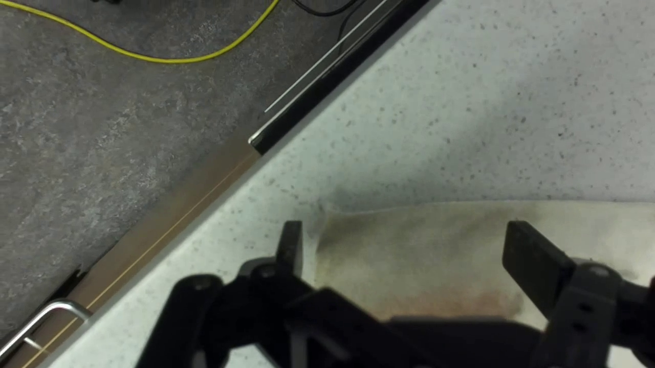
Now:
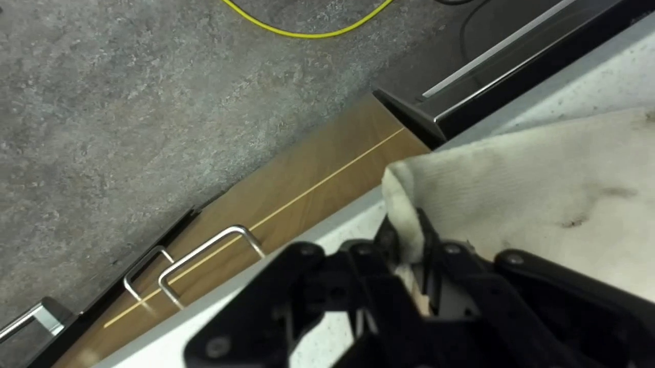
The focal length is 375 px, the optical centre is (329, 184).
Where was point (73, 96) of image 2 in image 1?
out of view
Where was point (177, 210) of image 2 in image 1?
[65, 272]
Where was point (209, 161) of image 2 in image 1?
[94, 210]
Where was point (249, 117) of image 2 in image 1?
[134, 154]
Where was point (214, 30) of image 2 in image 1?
[74, 65]
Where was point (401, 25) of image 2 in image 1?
[280, 40]
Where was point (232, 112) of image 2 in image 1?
[113, 152]
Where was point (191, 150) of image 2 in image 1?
[71, 202]
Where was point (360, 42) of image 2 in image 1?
[242, 61]
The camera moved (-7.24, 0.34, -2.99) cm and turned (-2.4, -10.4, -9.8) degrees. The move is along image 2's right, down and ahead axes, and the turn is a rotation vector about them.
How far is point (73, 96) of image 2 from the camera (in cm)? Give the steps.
Match in image 1: out of view, so can't triangulate
Estimated depth ≈ 107.7 cm
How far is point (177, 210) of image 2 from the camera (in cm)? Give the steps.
Match in image 1: (65, 272)
Lens distortion: small
Corrected for the turn = (65, 272) rotated by (2.4, 10.4, 9.8) degrees = (149, 212)
Shift in x = 149 - 177 = -28 px
Pixels from centre = 149 - 329 = -180 px
Depth = (focal length * move right - pixels from centre * move ahead) / shift = (375 * (-7.24) - (-180) * (-2.99)) / (-28) = (-2715 - 538.2) / (-28) = -3253.2 / (-28) = 116.2 cm
